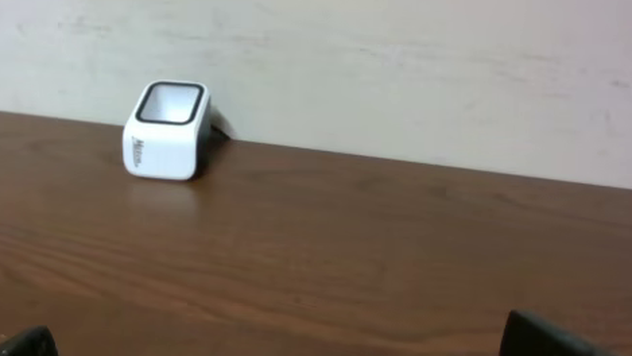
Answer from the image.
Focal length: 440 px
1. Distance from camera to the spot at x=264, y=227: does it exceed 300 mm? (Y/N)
Y.
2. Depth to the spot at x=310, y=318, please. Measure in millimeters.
334
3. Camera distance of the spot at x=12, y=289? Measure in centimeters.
32.2
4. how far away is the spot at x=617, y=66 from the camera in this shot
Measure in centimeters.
53.9
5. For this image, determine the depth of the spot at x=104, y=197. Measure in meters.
0.461
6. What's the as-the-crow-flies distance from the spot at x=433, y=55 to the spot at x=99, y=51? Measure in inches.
17.7
